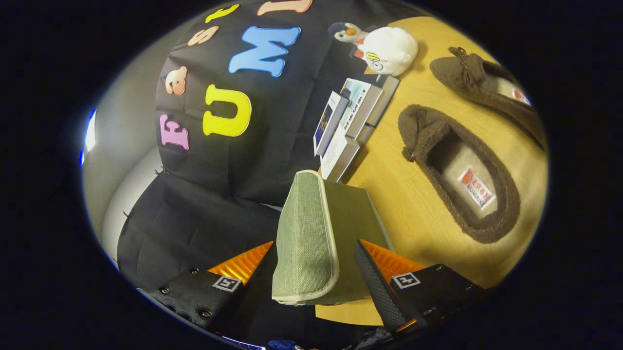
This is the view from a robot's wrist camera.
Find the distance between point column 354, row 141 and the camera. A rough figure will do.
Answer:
roughly 0.38 metres
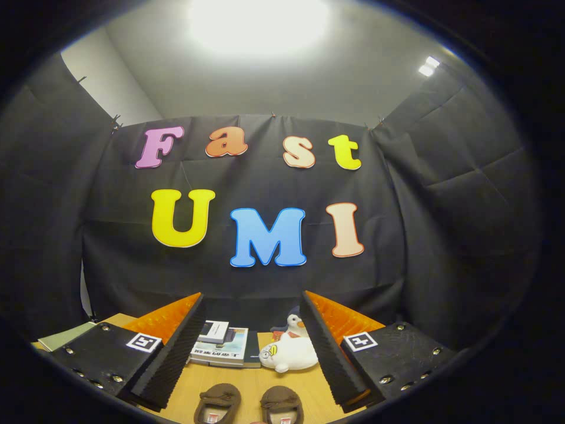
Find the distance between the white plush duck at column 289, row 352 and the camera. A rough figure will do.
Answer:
roughly 0.40 metres
